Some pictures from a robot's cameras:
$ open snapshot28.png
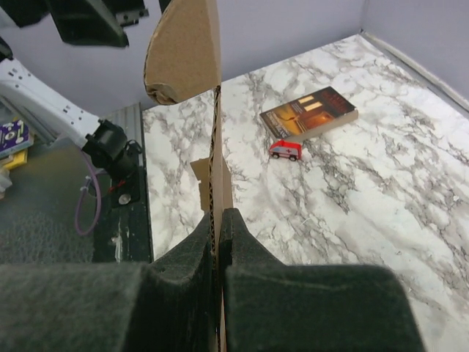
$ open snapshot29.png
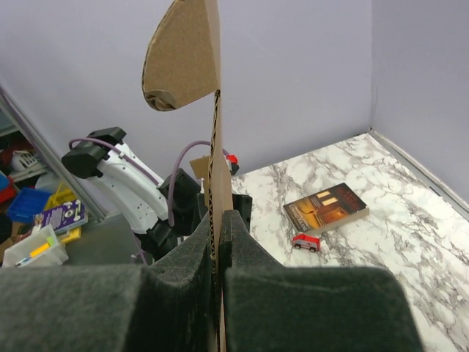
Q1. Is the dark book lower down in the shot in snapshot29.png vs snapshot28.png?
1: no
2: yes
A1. 2: yes

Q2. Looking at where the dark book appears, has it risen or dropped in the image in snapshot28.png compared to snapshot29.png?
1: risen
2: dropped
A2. 1: risen

